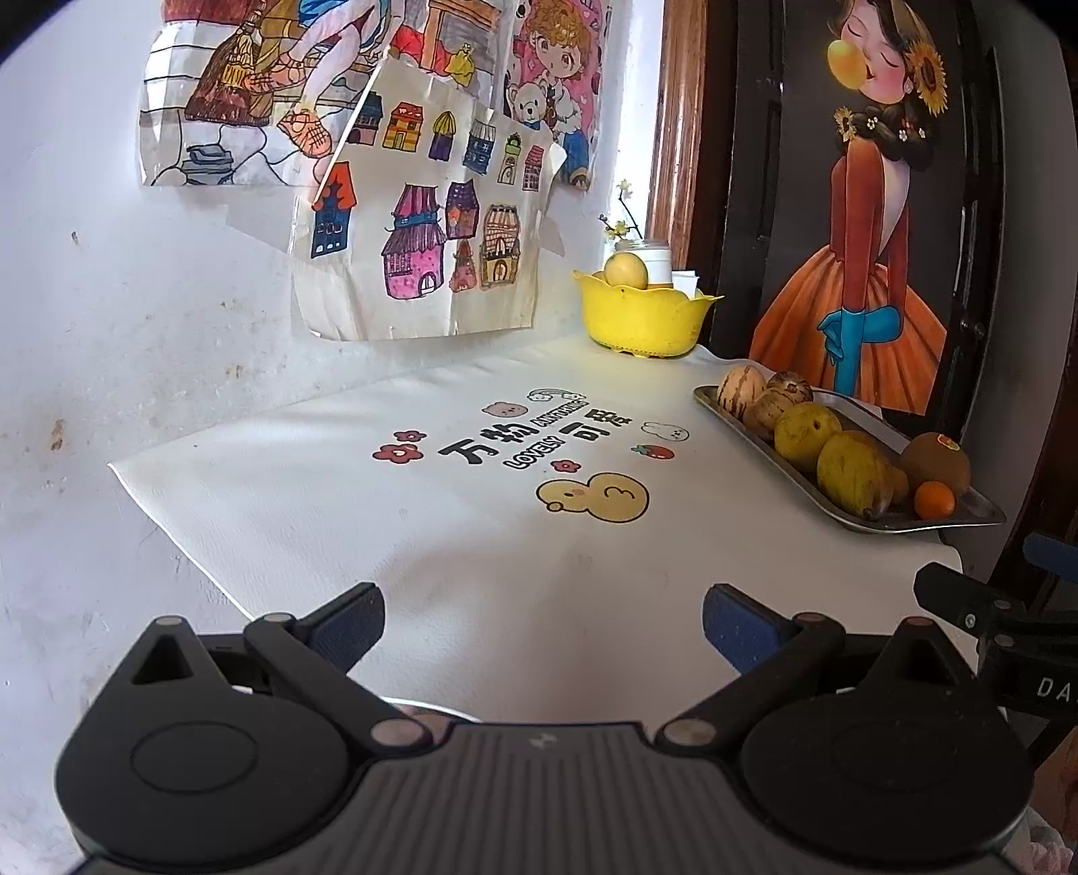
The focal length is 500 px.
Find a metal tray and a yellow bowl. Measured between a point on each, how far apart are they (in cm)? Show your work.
Metal tray: pixel (963, 515), depth: about 27.3 cm
Yellow bowl: pixel (645, 323), depth: about 62.5 cm
Offset across the image: about 28.7 cm
Depth offset = 62.5 - 27.3 = 35.2 cm
Distance = sqrt(offset across the image^2 + depth offset^2) = sqrt(28.7^2 + 35.2^2) = 45.4 cm
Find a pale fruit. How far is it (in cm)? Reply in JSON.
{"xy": [623, 268], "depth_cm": 58.7}
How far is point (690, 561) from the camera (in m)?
0.23
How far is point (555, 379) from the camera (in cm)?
51.7
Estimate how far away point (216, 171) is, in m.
0.24
